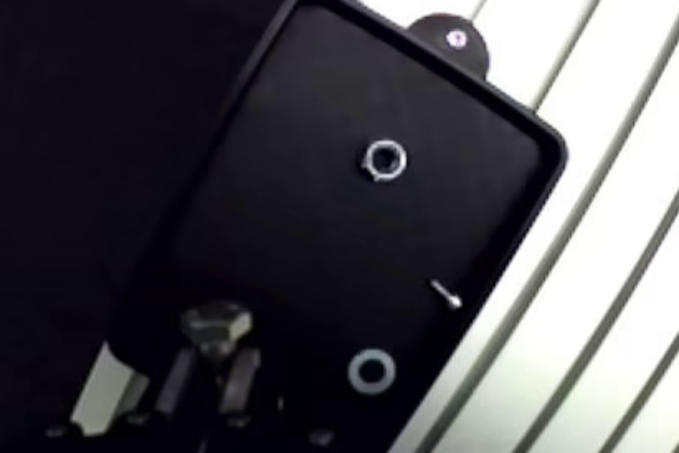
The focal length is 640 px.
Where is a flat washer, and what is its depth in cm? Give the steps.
Position in the image: (372, 371)
Edge pixels: (347, 372), (395, 372)
Apparent size = 395 − 347 = 48 px
True size ≈ 2.4 cm
Depth = focal length × true size ÷ apparent size = 640 × 2.4 ÷ 48 = 32.0 cm
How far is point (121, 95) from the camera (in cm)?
117.5
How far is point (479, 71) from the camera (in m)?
0.273
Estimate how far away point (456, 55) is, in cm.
27.1
